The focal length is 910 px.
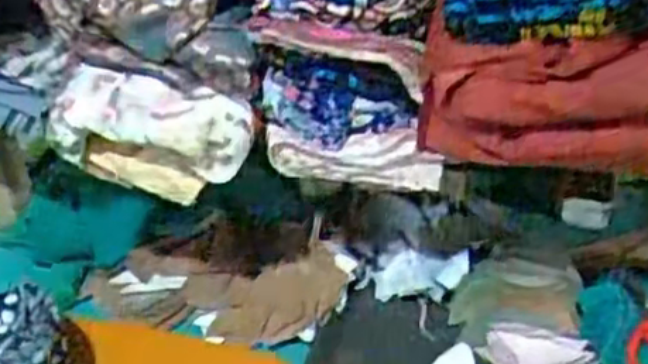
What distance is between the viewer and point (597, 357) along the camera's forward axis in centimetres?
96.1

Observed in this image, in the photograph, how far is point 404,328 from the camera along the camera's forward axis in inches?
40.67

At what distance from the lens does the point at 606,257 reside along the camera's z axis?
1.070 m

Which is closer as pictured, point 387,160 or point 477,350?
point 387,160

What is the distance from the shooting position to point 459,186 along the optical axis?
1180 mm

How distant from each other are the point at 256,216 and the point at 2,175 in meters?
0.390

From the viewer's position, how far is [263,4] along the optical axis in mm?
877

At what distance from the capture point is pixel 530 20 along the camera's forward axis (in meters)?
0.800

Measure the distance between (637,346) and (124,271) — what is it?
59.7 centimetres

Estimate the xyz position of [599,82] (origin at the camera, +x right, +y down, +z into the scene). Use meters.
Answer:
(0.232, -0.083, 0.799)

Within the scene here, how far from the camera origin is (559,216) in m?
1.160

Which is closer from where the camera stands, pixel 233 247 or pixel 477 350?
pixel 477 350

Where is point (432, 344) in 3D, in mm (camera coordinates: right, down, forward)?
(120, 182, 1012)

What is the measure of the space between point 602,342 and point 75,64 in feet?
2.041

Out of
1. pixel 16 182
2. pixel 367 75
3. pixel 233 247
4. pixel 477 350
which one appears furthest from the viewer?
pixel 16 182

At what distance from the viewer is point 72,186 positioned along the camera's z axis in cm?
130.4

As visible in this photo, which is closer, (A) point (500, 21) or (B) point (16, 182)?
(A) point (500, 21)

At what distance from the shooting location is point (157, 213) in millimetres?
1224

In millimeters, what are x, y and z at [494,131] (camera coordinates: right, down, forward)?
(147, -43, 809)

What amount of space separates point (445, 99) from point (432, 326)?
1.024 feet

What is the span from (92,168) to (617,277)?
59.0 cm

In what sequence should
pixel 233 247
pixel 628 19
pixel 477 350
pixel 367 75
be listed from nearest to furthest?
pixel 628 19, pixel 367 75, pixel 477 350, pixel 233 247

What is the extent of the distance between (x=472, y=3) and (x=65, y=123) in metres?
0.400
